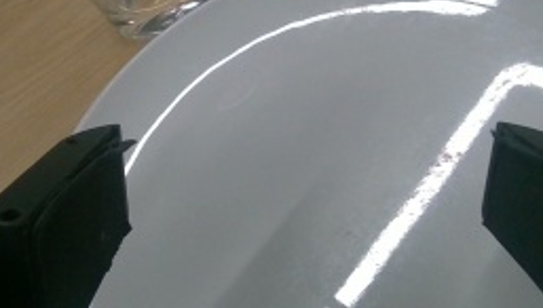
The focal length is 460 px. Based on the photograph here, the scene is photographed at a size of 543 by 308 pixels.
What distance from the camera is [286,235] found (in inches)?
5.77

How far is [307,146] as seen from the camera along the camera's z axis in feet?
0.521

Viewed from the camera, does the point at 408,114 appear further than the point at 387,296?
Yes

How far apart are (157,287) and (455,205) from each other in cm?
9.5

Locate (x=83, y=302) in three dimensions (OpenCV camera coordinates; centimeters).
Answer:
(-3.2, 2.5, 7.9)

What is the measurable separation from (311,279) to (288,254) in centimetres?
1.1

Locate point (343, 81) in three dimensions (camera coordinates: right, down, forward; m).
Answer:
(0.026, -0.027, 0.166)

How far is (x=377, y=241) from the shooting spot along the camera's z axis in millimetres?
138

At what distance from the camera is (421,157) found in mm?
146

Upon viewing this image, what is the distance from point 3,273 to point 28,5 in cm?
25.3

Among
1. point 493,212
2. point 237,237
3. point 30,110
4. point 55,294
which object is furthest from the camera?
point 30,110

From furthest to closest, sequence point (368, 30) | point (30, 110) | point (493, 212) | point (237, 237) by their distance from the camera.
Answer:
1. point (30, 110)
2. point (368, 30)
3. point (237, 237)
4. point (493, 212)

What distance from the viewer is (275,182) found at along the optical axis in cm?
15.6

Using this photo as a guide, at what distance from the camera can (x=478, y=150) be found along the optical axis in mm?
142

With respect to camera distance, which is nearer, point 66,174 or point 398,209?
point 66,174

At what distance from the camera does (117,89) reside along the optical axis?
17.1 centimetres

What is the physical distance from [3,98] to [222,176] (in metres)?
0.140

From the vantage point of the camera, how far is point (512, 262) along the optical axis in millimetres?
125

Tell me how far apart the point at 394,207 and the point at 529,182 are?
58 millimetres

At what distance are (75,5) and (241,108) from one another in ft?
0.476

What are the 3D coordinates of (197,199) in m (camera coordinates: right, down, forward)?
(-0.026, 0.015, 0.160)

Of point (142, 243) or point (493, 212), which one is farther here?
point (142, 243)

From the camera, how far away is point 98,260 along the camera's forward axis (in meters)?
0.083
